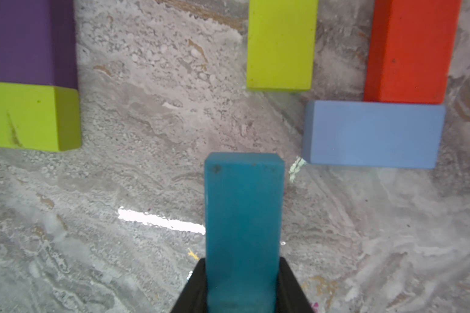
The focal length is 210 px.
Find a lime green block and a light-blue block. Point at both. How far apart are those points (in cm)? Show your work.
Lime green block: pixel (1, 115), depth ≈ 9.8 cm
Light-blue block: pixel (359, 133), depth ≈ 9.6 cm
Offset across the image ≈ 17.2 cm
Depth offset = 9.8 - 9.6 = 0.2 cm
Distance = √(offset across the image² + depth offset²) = √(17.2² + 0.2²) = 17.2 cm
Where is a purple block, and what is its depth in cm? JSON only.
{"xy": [29, 2], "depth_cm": 9.0}
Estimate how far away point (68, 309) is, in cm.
13.4
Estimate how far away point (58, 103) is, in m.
0.099
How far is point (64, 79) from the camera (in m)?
0.101
